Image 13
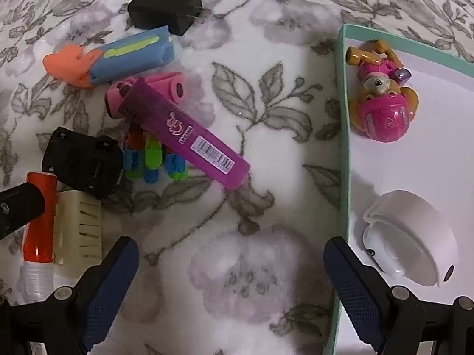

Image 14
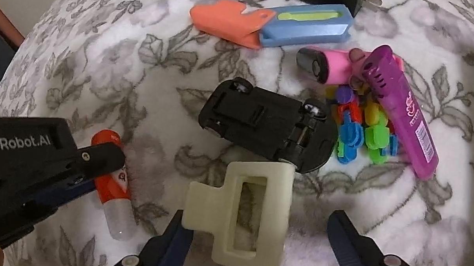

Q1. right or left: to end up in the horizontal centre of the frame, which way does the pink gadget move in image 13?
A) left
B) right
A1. B

